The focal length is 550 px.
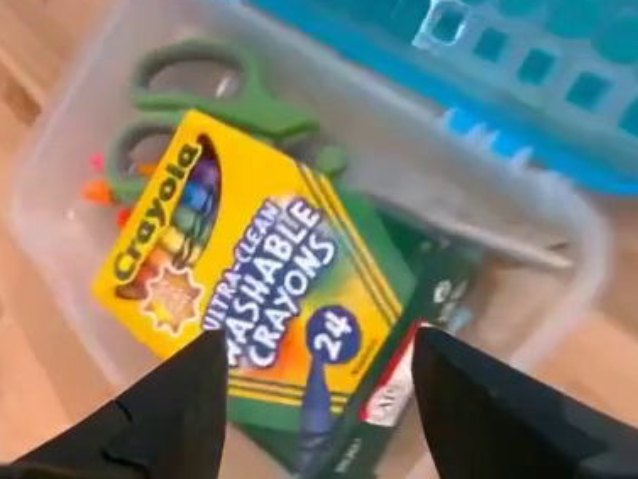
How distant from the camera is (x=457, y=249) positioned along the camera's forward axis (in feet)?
0.527

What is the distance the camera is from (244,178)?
0.167 meters

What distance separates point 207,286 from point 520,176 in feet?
0.307

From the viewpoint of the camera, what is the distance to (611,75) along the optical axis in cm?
16.7

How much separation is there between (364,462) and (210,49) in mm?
173

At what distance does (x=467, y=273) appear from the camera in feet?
0.526

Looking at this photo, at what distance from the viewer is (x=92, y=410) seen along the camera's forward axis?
24.0 centimetres

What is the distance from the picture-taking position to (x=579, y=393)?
156mm

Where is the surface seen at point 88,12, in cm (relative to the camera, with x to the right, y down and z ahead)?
(-12.8, -12.6, 29.8)

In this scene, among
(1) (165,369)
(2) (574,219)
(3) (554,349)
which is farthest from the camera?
(3) (554,349)

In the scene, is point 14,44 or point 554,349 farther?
point 14,44

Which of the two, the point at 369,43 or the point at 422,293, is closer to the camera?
the point at 422,293

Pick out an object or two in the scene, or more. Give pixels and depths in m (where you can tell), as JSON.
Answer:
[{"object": "clear box", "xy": [65, 139]}, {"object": "yellow crayon pack", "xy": [251, 297], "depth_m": 0.162}, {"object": "green-handled scissors", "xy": [190, 87], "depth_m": 0.240}]

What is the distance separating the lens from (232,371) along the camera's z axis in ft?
0.527

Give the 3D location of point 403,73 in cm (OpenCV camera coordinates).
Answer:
(3.0, -5.9, 19.9)

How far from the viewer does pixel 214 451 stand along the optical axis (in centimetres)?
8.7

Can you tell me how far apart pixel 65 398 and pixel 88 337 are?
0.247ft

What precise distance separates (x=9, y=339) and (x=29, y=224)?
82mm
